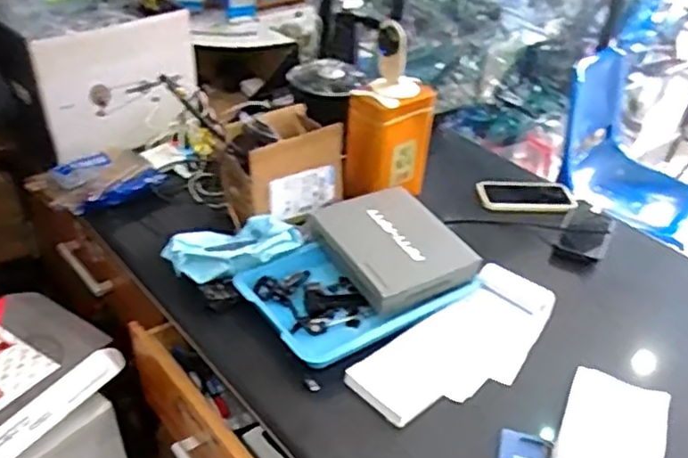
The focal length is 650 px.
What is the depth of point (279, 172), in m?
1.061
